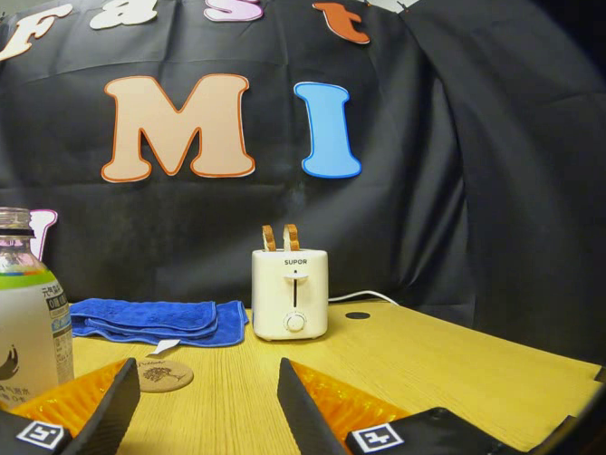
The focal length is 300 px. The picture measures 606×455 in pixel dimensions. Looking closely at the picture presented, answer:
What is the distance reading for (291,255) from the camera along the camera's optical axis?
463 mm

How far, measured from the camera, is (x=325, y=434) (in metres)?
0.080

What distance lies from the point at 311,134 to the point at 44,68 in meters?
0.856

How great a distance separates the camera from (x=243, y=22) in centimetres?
69.6

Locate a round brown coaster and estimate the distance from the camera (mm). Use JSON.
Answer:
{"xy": [164, 376], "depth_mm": 297}

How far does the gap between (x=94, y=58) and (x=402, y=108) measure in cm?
95.5

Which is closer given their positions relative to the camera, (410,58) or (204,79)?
(204,79)

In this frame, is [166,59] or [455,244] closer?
[166,59]

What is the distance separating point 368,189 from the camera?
2.542 feet

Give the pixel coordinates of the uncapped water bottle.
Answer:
(16,324)

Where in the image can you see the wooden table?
[452,376]

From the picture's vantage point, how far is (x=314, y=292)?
0.465 meters

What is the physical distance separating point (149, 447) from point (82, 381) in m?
0.155

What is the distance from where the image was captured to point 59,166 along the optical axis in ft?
1.754

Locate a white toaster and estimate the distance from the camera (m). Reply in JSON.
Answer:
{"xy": [291, 294], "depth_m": 0.459}

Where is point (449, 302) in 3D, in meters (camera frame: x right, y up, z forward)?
(0.516, -0.266, 0.865)

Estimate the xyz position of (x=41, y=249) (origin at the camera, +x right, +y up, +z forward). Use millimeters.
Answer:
(-669, -61, 522)

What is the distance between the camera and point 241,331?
493 mm

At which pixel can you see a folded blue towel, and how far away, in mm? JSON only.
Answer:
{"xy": [153, 319], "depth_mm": 464}

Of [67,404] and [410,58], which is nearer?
[67,404]

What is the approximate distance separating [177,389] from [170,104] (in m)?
0.706

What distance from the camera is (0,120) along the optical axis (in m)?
0.442
